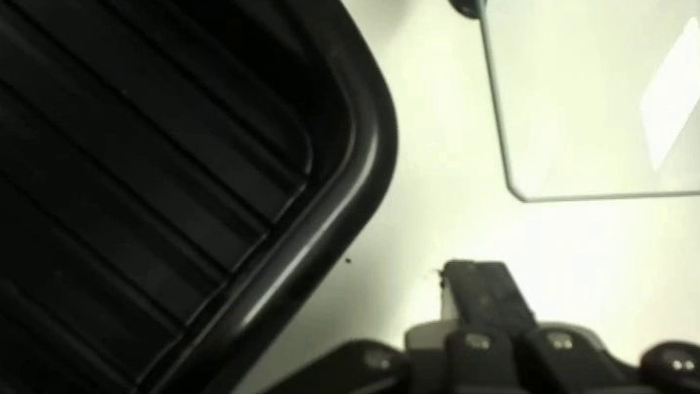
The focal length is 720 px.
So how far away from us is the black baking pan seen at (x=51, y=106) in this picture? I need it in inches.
Somewhere near 7.2 inches.

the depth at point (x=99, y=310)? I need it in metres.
0.173 metres from the camera.

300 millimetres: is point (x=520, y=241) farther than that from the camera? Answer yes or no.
No.

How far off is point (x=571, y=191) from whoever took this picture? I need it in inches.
Point (x=571, y=191) sits about 8.7 inches away.

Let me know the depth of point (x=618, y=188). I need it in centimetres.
It's roughly 22.7 centimetres from the lens.

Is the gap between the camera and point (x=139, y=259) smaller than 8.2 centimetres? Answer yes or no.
No.

